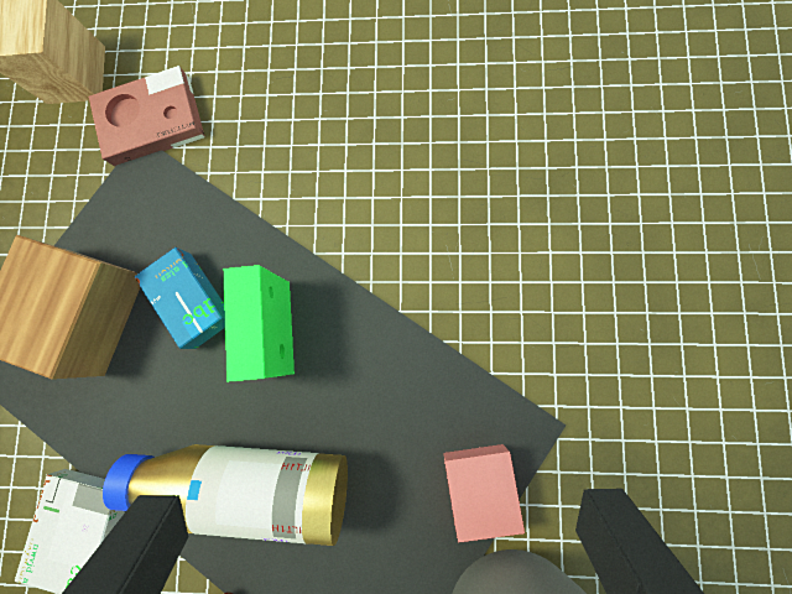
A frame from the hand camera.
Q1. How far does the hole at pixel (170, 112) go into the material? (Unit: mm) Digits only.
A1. 3

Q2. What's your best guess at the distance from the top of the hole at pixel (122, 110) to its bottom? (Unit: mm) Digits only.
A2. 6

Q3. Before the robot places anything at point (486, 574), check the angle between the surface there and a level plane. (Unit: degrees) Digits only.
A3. 83

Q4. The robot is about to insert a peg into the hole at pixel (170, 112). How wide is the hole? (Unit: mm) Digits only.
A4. 10

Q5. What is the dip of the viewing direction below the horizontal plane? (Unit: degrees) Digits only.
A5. 81

